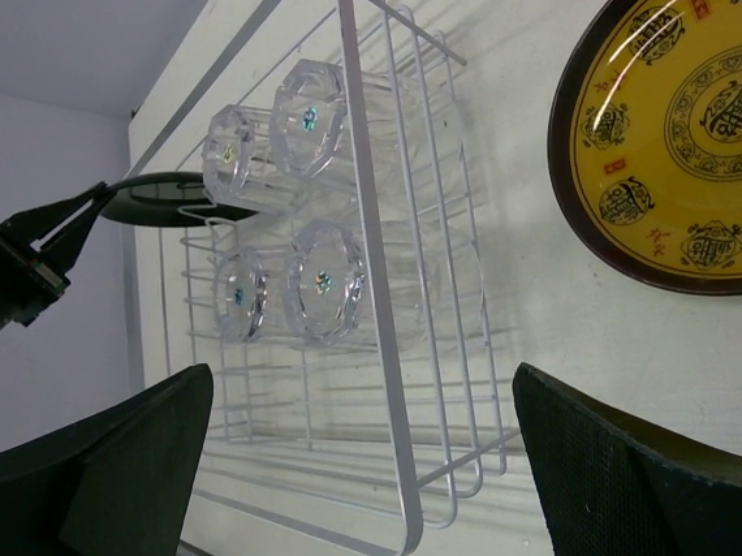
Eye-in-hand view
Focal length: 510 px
What's the straight-line gap from fingertip to the patterned yellow plate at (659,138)? I need it in cm. Round it. The patterned yellow plate is 18 cm away.
The distance from the gripper fingertips to the rack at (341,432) is what? I need it in cm. Round it. Around 30 cm, I'd say.
